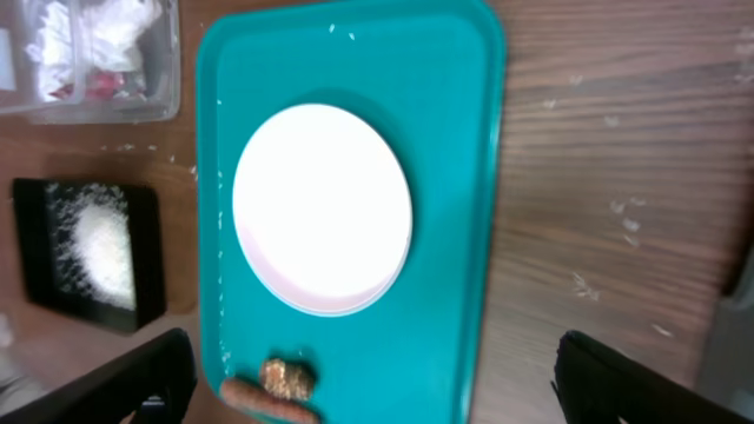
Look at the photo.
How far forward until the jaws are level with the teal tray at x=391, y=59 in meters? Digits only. 0.263
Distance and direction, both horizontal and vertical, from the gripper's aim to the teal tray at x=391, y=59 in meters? right 0.013, then up 0.054
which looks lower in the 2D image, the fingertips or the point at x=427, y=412 the point at x=427, y=412
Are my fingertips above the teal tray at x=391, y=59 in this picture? no
